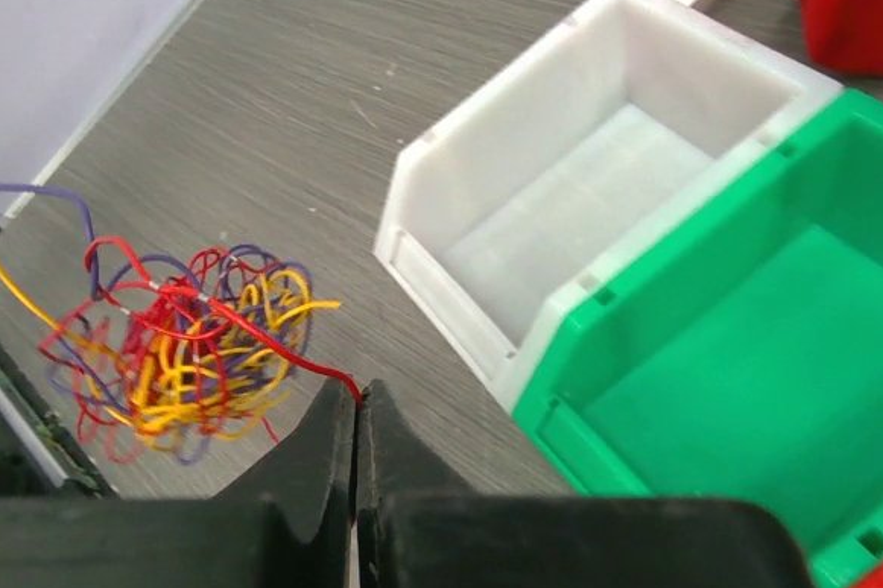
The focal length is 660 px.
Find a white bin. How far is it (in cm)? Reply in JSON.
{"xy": [637, 108], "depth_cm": 37.1}
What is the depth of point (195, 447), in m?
0.40
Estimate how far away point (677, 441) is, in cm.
29.1
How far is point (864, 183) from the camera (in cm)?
26.2
